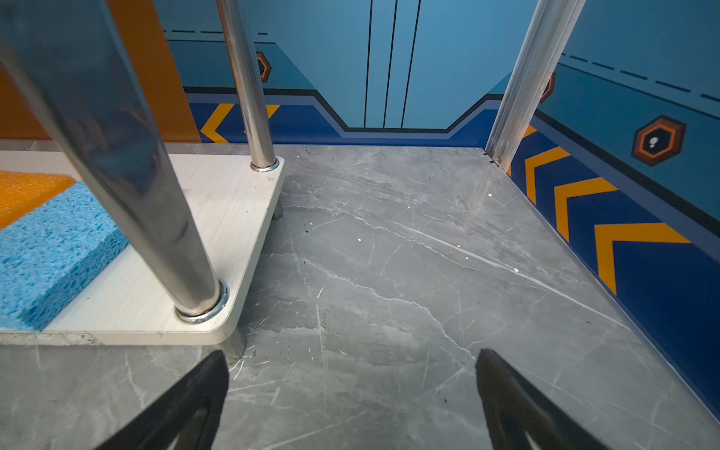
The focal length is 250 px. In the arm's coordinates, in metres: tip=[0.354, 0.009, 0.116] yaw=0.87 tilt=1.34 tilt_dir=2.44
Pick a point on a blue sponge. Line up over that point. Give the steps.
Blue sponge: at (63, 242)
Where the gripper would land: (344, 438)
Gap right in the image ≈ -0.188 m
Gap up in the image ≈ 0.080 m
Image right, in the arm's axes = (cos(yaw), sin(yaw)) = (cos(0.87), sin(0.87)) = (0.645, 0.764)
Image up, in the arm's axes = (-sin(yaw), cos(yaw)) = (-0.764, 0.645)
Move = gap right × image right + gap up × image up = -0.188 × (0.645, 0.764) + 0.080 × (-0.764, 0.645) = (-0.182, -0.092) m
Goal = tip + move = (0.354, 0.009) + (-0.182, -0.092) = (0.172, -0.083) m
Distance to move = √((-0.182)² + (-0.092)²) = 0.204 m
Lined up to begin with (within 0.02 m)? 0.204 ≥ 0.02, so no
